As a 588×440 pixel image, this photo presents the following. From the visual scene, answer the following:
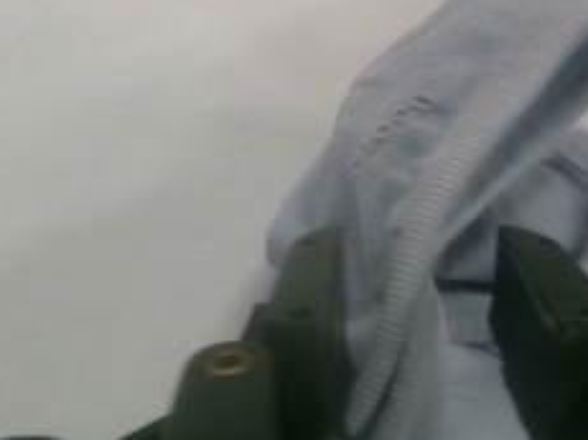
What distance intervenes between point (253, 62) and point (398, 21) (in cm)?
10.4

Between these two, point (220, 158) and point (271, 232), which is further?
point (220, 158)

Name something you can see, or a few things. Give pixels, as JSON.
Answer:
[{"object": "ribbed hem", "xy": [540, 100]}]

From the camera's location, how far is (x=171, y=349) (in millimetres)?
160

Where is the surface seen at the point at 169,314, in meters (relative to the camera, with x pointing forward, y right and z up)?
(0.165, -0.035, -0.027)

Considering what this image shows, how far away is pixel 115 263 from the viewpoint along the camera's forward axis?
167 mm

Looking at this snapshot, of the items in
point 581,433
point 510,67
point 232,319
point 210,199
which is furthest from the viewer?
point 210,199

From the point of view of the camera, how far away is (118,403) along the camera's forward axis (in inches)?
5.81

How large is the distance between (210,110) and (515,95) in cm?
14.1

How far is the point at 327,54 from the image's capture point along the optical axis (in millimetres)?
258

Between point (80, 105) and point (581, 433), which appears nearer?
point (581, 433)

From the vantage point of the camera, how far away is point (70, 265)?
0.162m

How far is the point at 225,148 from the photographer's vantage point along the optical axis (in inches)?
8.07

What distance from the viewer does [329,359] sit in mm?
72

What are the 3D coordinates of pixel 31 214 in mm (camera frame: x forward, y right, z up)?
(166, -73, 1)

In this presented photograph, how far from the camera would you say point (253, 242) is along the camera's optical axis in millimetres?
188

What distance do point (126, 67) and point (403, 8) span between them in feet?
0.549

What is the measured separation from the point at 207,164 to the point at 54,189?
4.9cm
